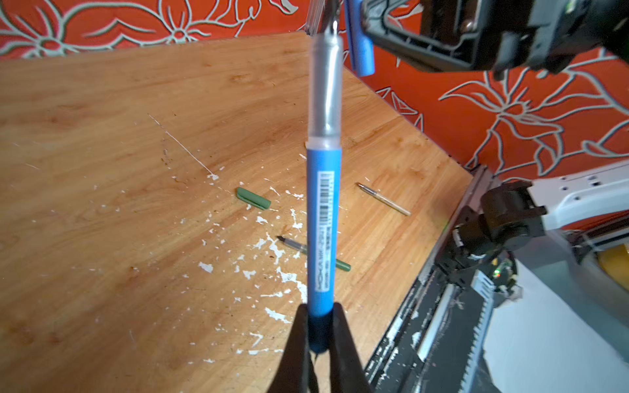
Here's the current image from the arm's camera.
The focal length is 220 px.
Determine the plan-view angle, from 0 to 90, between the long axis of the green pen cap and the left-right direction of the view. approximately 18 degrees
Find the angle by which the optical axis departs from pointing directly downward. approximately 37 degrees
